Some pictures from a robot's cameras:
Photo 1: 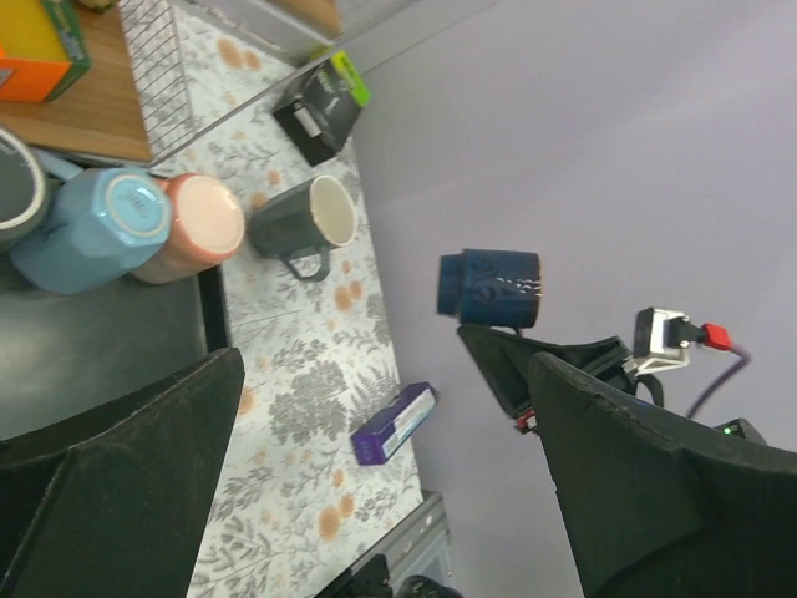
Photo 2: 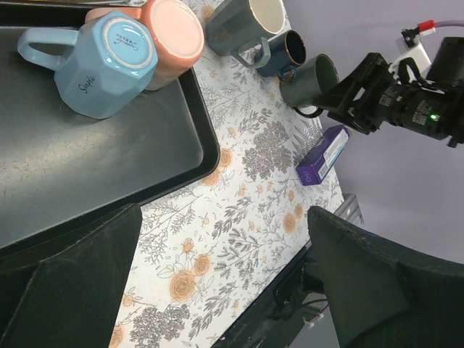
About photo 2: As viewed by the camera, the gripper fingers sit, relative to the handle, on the right.
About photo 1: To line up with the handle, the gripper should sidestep left.
